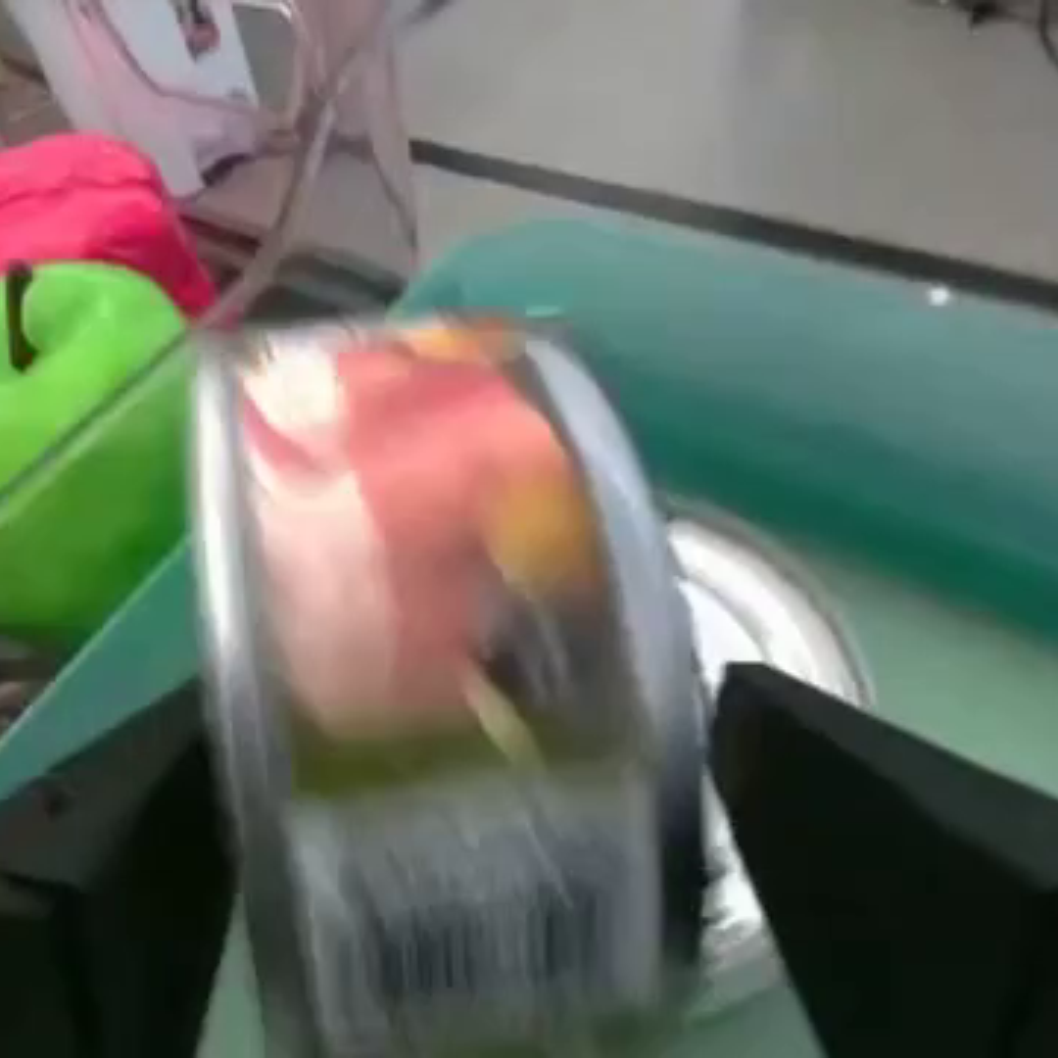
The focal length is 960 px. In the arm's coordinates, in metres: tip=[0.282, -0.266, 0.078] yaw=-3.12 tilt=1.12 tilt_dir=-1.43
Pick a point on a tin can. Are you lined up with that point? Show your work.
Tin can: pixel (445, 692)
Going straight down, the gripper lands at: (481, 699)
Gap right in the image ≈ 0.001 m
Gap up in the image ≈ -0.017 m
Image right, in the arm's axes = (cos(yaw), sin(yaw)) = (cos(-3.12), sin(-3.12)) = (-1.000, -0.022)
Image up, in the arm's axes = (-sin(yaw), cos(yaw)) = (0.022, -1.000)
Move = gap right × image right + gap up × image up = 0.001 × (-1.000, -0.022) + (-0.017) × (0.022, -1.000) = (-0.001, 0.017) m
Target = tip + move = (0.282, -0.266) + (-0.001, 0.017) = (0.281, -0.249) m
Length of the move = √((-0.001)² + 0.017²) = 0.017 m
Lined up (within 0.02 m)? 0.017 < 0.02, so yes
